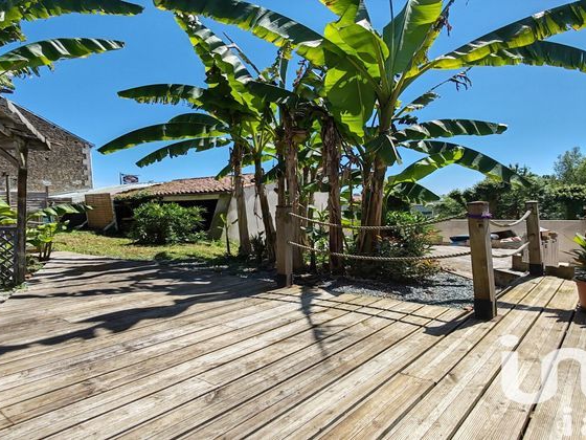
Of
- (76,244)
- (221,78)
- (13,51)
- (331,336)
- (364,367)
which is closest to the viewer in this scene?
(364,367)

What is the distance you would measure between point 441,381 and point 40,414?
7.42 ft

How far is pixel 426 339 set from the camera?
298cm

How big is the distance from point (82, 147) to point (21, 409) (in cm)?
2478

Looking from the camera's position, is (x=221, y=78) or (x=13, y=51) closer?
(x=13, y=51)

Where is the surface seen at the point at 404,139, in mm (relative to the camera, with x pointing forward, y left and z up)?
(6354, -1891, 1377)

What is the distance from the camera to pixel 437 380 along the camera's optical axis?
2267 millimetres

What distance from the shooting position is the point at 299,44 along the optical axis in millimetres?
4928

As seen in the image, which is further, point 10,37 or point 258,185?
point 258,185

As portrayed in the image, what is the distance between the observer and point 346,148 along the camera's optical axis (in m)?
6.29

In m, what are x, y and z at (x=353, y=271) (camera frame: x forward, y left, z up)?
(6.09, -0.98, -0.86)

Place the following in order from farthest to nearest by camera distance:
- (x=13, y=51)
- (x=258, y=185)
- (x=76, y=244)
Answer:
(x=76, y=244) → (x=258, y=185) → (x=13, y=51)

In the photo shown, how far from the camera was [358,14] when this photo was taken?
543cm

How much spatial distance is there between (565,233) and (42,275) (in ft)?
48.5

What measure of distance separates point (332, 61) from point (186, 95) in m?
3.28

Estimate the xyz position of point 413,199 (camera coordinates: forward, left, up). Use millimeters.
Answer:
(8676, -2796, 478)

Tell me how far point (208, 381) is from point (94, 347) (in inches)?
47.4

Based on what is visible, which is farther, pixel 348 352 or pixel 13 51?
pixel 13 51

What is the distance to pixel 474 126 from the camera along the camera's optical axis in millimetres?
6807

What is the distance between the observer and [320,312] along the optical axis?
3785mm

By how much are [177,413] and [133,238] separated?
13.6 metres

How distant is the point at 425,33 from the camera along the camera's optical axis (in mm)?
4969

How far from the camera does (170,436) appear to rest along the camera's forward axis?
1.63 metres
